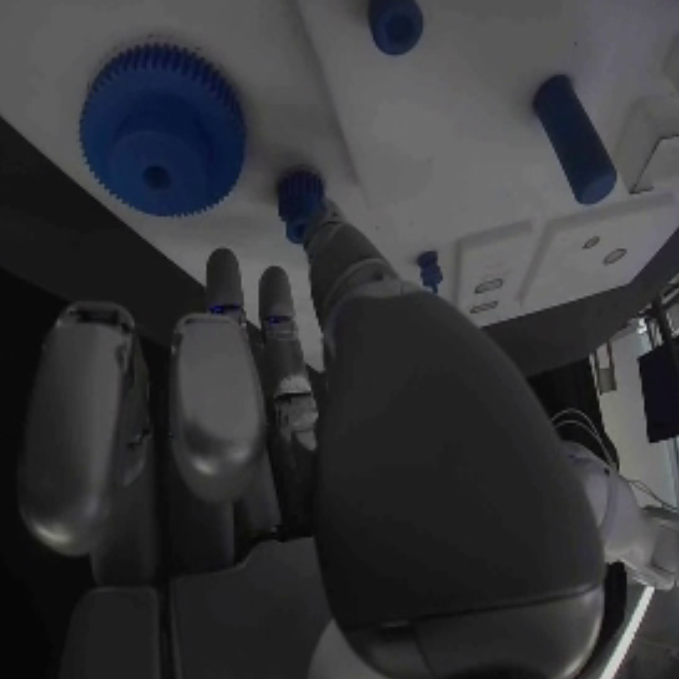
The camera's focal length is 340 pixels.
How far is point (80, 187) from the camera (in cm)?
12.5
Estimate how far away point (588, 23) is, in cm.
7.4
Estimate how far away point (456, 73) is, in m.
0.09
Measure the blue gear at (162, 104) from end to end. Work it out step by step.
Physical size ≈ 5.1 cm
Endpoints: (162, 43), (162, 215)
Apparent size = 215 - 43 = 172 px
